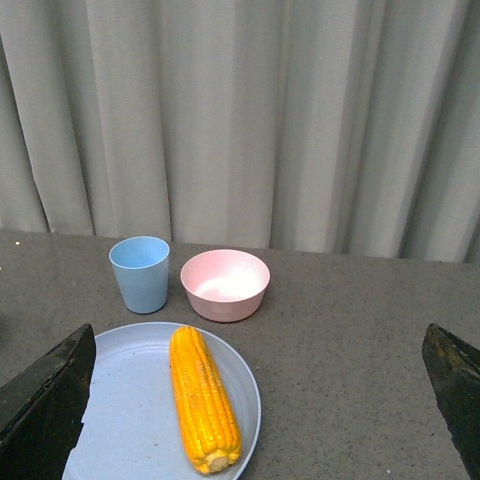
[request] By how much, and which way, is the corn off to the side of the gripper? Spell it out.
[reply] two centimetres left
